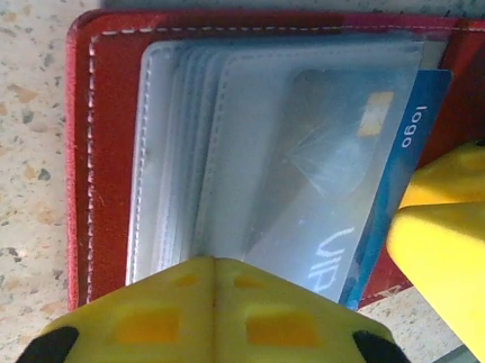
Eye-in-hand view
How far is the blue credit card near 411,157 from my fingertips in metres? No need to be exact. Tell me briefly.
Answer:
Close to 0.06 m.
